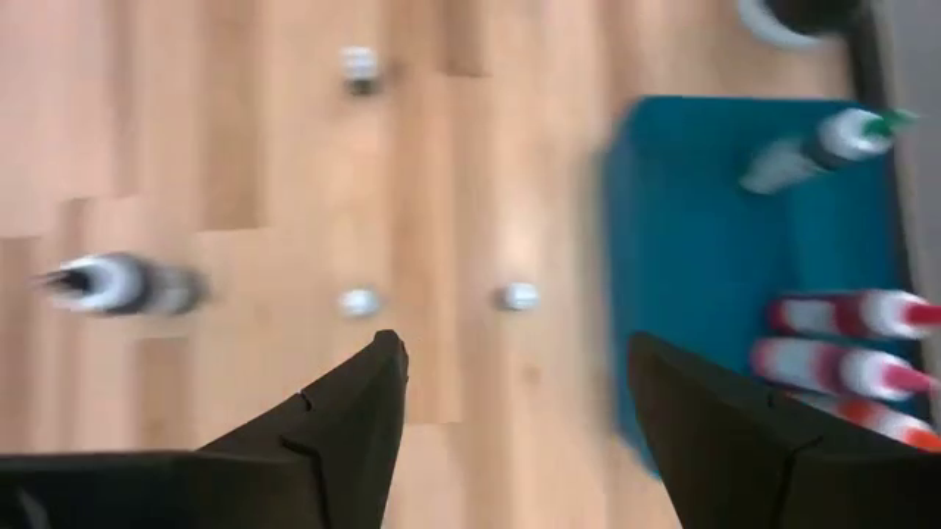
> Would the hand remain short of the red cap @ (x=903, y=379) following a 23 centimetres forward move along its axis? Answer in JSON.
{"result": false}
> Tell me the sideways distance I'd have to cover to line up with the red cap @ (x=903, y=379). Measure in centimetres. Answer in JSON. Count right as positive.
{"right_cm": 24.2}
